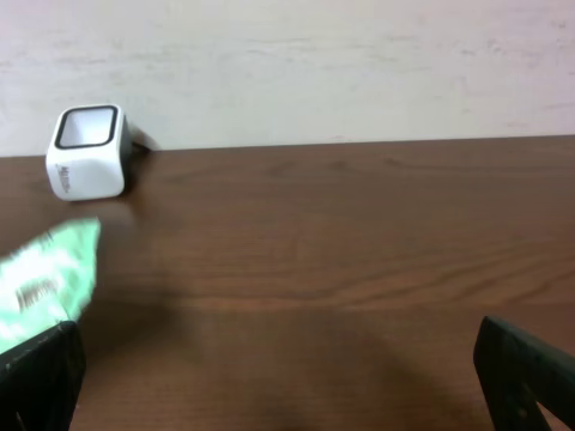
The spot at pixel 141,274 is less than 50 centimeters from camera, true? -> yes
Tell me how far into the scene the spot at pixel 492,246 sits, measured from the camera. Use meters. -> 0.390 meters
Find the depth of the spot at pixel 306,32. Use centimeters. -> 53.2 centimeters
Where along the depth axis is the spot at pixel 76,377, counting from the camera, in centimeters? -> 8.9 centimeters
